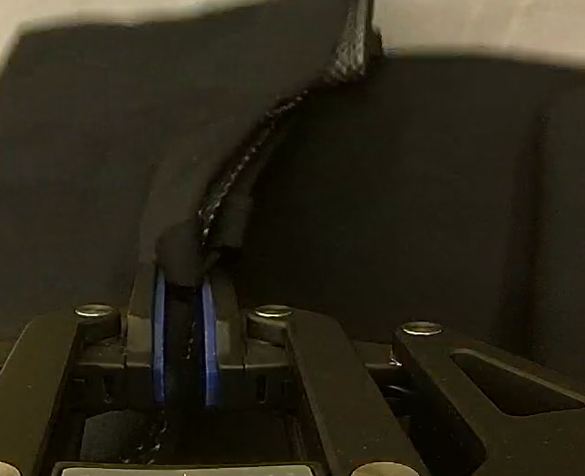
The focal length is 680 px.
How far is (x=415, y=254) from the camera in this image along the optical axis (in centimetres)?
16.7

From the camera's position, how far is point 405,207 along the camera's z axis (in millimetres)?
174

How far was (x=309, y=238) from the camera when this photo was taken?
0.17 meters

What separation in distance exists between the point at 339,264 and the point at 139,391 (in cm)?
8.9

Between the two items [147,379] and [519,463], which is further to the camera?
[147,379]

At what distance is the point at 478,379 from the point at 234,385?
0.03 meters

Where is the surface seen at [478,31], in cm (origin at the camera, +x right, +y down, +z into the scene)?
(6.9, -7.2, 22.9)

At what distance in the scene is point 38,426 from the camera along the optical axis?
6.4cm

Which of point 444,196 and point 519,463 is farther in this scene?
point 444,196

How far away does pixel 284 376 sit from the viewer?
0.09m

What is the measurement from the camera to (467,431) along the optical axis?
0.07 m

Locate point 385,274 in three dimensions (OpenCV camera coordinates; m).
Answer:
(0.023, 0.009, 0.166)

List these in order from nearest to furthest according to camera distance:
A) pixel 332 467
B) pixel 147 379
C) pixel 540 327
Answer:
1. pixel 332 467
2. pixel 147 379
3. pixel 540 327

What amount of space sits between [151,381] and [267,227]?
0.09 m

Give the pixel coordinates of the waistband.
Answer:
[232, 182]

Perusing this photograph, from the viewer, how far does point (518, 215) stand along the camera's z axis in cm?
16.7

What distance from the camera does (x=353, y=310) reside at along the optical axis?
0.535 feet

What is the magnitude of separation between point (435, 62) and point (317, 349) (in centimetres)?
14.2
